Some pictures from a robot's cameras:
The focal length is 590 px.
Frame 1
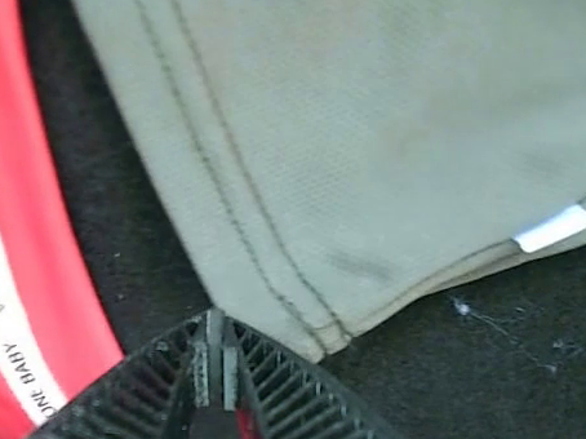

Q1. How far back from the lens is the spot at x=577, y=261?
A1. approximately 5.7 in

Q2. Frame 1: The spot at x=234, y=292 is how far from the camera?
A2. approximately 5.5 in

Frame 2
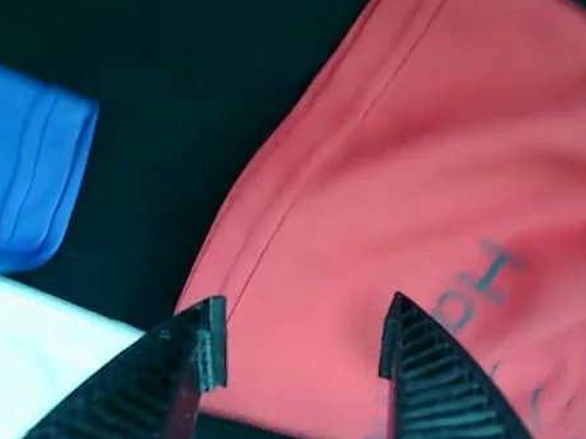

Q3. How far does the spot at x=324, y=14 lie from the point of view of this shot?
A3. approximately 7.9 in

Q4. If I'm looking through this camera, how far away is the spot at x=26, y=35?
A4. approximately 7.8 in

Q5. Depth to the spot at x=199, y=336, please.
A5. approximately 4.7 in

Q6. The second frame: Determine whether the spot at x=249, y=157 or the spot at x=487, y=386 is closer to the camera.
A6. the spot at x=487, y=386

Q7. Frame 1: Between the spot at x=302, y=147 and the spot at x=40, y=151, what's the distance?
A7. approximately 2.4 in

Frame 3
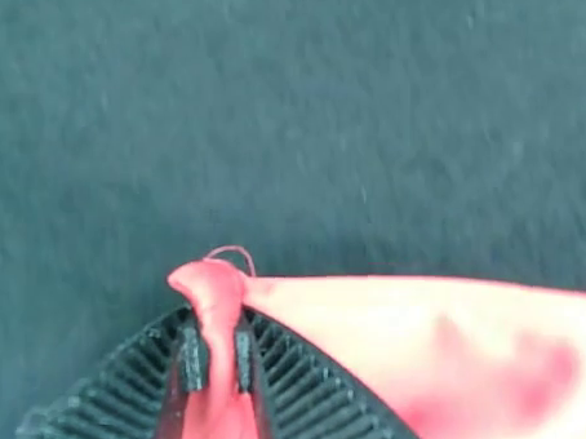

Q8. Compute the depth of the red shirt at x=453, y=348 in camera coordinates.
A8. approximately 5.4 in

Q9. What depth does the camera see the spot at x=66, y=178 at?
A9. approximately 5.5 in

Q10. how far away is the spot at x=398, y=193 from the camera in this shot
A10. approximately 5.5 in

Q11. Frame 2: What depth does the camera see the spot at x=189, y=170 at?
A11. approximately 8.3 in

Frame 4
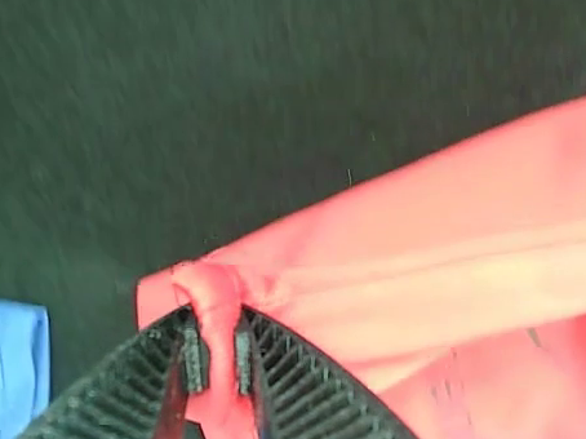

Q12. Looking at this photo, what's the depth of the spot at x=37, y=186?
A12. approximately 7.4 in

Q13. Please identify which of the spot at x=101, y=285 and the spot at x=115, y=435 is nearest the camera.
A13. the spot at x=115, y=435

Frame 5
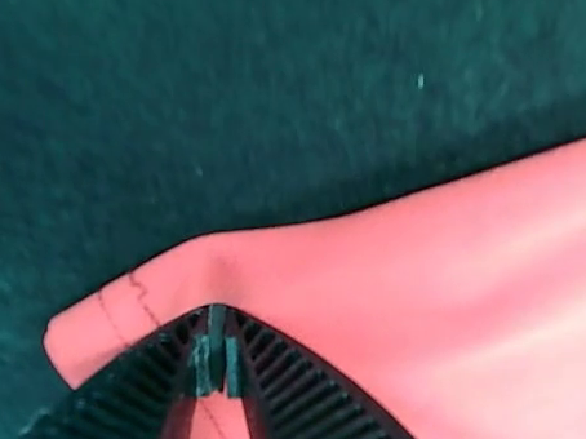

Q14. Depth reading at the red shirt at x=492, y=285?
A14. approximately 5.1 in

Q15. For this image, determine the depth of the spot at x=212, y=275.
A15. approximately 5.1 in

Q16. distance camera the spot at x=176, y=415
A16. approximately 3.9 in

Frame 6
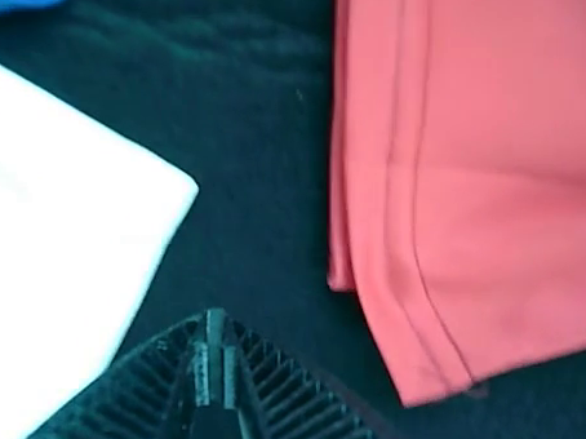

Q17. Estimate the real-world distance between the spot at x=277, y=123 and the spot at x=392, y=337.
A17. approximately 2.3 in

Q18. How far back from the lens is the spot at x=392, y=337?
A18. approximately 5.6 in

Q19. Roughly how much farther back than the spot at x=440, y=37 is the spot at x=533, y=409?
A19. approximately 1.1 in

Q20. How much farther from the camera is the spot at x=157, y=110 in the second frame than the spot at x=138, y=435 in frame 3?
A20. 4.6 in

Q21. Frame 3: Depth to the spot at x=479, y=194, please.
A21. approximately 5.5 in

